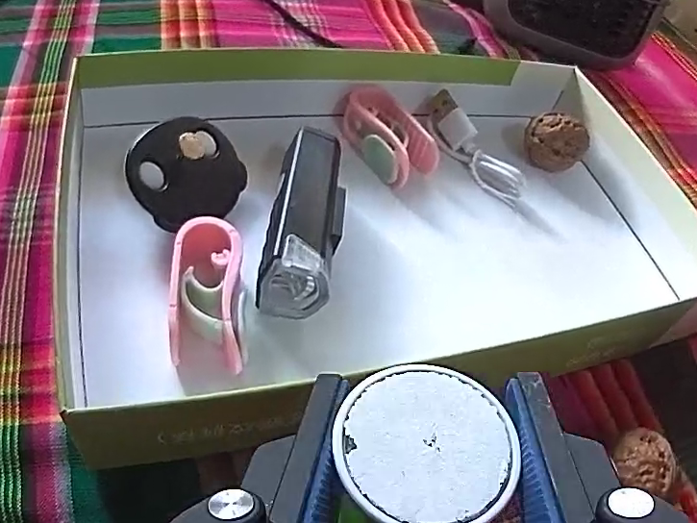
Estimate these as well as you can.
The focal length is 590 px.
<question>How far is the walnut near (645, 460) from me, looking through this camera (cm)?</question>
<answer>16.3cm.</answer>
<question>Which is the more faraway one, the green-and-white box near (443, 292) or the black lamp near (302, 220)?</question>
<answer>The green-and-white box.</answer>
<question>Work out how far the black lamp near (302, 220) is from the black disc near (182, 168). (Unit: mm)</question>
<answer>48mm.</answer>
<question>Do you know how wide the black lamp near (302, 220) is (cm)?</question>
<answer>2.3cm.</answer>
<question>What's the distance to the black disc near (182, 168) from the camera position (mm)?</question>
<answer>185mm.</answer>
